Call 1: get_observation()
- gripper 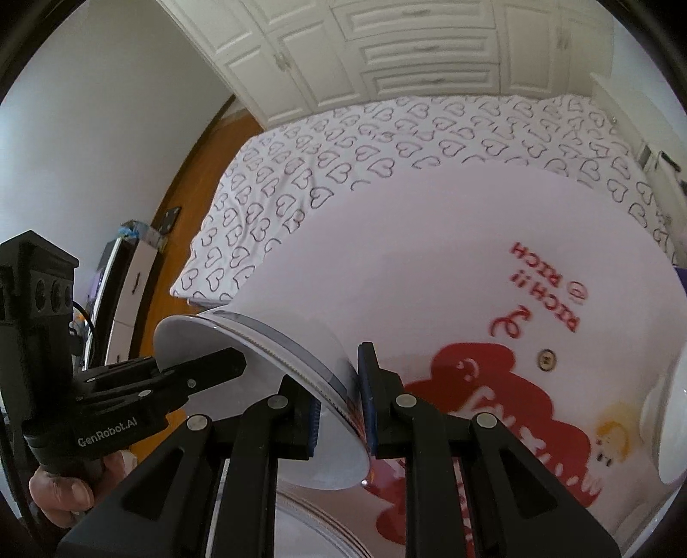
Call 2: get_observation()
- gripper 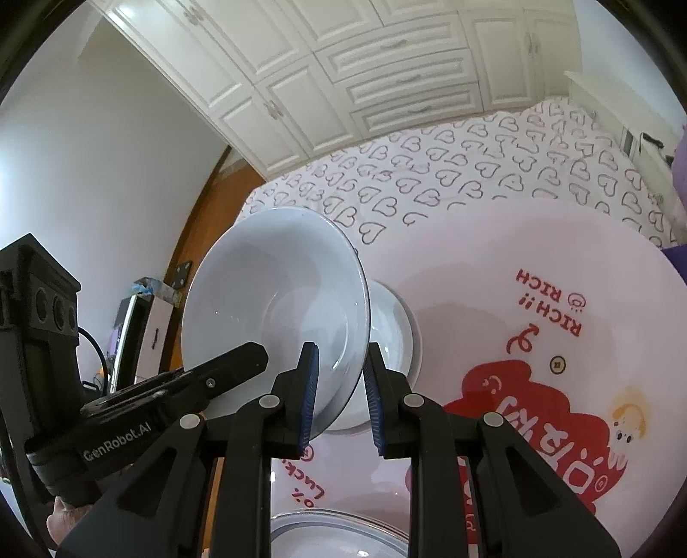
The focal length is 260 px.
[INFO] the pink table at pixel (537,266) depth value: 20.4 cm.
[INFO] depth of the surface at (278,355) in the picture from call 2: 15.9 cm.
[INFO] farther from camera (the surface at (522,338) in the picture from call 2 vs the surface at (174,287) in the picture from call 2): The surface at (174,287) in the picture from call 2.
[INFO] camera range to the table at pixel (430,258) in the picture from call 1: 20.4 cm.
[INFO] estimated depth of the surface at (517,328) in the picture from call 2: 19.3 cm.
